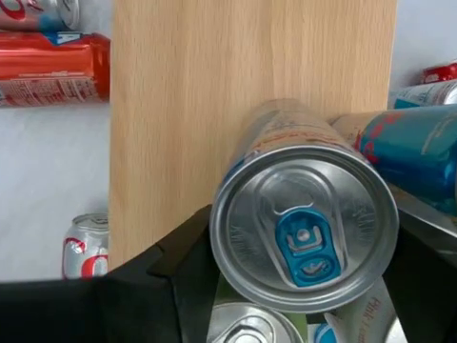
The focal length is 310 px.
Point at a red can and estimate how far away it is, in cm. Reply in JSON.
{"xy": [29, 70], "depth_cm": 25.2}
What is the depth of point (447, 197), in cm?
10.4
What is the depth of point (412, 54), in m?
0.396
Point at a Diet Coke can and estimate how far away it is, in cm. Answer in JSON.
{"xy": [87, 238], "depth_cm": 28.1}
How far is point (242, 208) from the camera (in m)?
0.082
